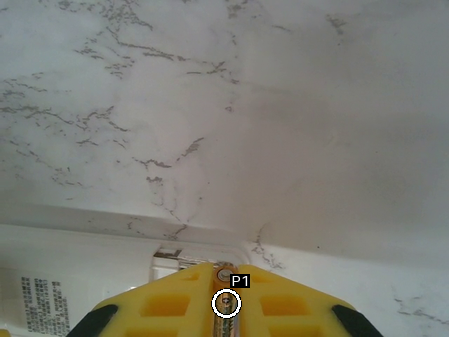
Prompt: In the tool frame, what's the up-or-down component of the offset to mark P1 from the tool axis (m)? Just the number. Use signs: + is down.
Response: 0.008

